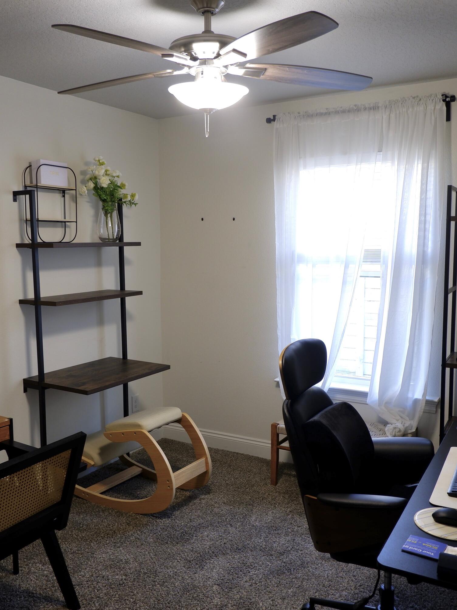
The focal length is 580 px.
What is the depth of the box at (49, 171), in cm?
344.7
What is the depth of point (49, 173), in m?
3.408
